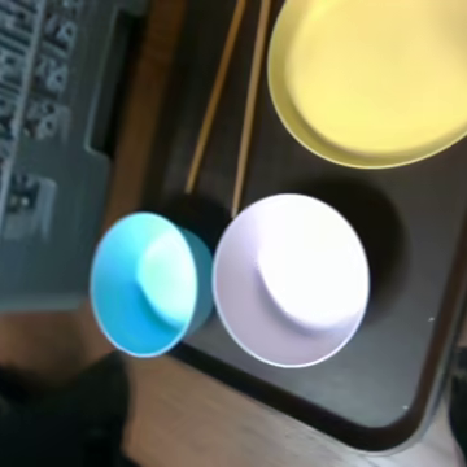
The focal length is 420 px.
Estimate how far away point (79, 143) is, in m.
0.410
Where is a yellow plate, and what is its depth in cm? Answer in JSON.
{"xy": [393, 70], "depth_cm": 31.3}
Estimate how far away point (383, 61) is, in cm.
31.7
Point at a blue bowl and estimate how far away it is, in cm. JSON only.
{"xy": [151, 293], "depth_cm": 40.3}
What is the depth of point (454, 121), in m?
0.289
